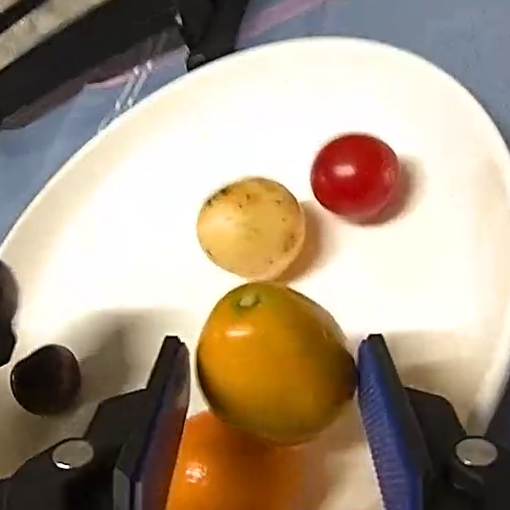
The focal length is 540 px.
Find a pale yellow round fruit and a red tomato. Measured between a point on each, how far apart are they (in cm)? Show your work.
Pale yellow round fruit: pixel (252, 229), depth ≈ 17.8 cm
Red tomato: pixel (355, 173), depth ≈ 17.9 cm
Gap in the image plane ≈ 3.9 cm
Depth gap = 17.9 - 17.8 = 0.1 cm
Total distance = √(gap in the image plane² + depth gap²) = √(3.9² + 0.1²) = 3.9 cm
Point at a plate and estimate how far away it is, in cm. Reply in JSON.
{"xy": [110, 269], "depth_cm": 25.3}
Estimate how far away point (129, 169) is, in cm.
27.8
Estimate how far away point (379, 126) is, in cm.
20.4
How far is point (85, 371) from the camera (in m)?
0.218
